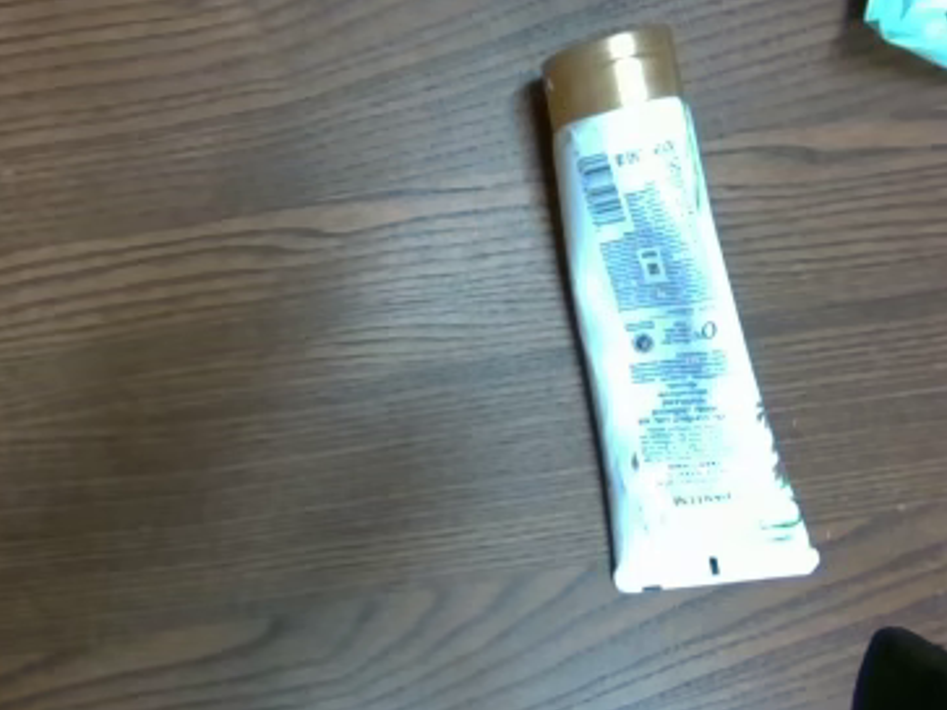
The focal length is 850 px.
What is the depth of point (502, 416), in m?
0.35
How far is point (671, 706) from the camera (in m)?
0.36
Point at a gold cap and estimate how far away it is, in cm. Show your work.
Location: (611, 71)
Endpoints: (547, 93), (674, 55)
Size in the image = sqrt((674 - 547)^2 + (93 - 55)^2) = 133 px
Real size: about 4.6 cm
Depth = focal length * real size / size in the image = 850 * 4.6 / 133 = 29.4 cm
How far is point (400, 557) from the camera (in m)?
0.35
